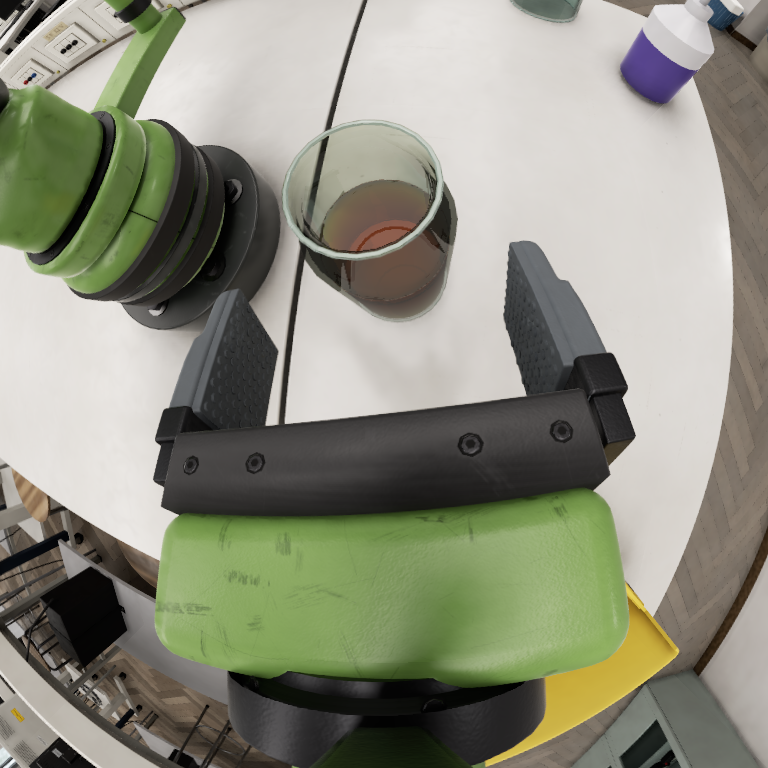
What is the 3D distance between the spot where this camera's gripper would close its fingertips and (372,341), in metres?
0.158

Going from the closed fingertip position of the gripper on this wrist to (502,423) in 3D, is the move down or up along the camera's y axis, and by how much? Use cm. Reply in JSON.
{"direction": "down", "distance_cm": 3.8}

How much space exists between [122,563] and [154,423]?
1979 mm

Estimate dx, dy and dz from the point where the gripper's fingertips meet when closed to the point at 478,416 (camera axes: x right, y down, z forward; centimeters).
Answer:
(2.0, 3.7, -6.2)

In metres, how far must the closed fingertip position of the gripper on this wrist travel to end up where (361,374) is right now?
0.163

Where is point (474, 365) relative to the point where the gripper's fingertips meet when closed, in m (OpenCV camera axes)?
(0.074, 0.016, 0.149)

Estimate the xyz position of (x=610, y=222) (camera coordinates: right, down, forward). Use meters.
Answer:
(0.202, -0.144, 0.249)

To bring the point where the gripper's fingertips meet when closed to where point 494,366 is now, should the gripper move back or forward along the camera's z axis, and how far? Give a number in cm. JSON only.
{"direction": "forward", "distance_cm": 14.6}

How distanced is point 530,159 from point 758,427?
1.819 m

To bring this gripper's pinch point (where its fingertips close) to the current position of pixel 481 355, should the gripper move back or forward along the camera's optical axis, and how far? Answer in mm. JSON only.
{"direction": "forward", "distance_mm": 147}

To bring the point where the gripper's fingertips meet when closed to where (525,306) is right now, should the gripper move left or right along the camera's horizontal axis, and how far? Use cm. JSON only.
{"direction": "right", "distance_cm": 4.6}

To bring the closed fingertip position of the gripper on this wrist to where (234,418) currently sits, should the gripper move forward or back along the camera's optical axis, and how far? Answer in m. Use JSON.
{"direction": "back", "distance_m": 0.021}

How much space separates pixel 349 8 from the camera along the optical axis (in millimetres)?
258

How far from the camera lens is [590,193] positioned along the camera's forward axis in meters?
0.250

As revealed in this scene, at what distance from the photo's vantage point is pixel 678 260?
0.791 feet

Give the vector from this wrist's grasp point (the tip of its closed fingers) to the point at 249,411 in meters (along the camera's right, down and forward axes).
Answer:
(-0.045, 0.040, -0.010)

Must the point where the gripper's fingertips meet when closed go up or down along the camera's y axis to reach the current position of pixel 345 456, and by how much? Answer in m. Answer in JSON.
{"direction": "down", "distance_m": 0.045}

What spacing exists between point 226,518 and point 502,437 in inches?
2.25

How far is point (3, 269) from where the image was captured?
36.5cm

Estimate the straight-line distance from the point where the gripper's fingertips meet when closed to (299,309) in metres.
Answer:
0.181
